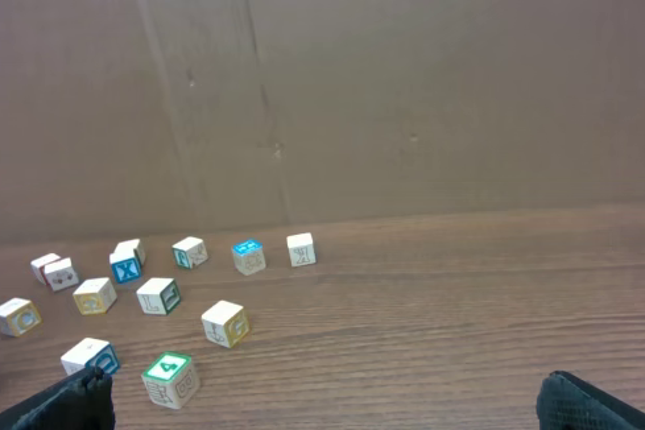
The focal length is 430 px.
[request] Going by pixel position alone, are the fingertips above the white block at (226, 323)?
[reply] no
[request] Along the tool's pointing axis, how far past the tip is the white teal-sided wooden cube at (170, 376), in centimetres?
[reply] 18.6 centimetres
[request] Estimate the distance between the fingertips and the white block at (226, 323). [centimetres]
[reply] 31.9 centimetres
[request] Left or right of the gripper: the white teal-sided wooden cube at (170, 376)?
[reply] left
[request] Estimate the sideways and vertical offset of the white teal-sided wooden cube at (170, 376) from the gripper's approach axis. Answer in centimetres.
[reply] left 13.0 centimetres; down 16.8 centimetres
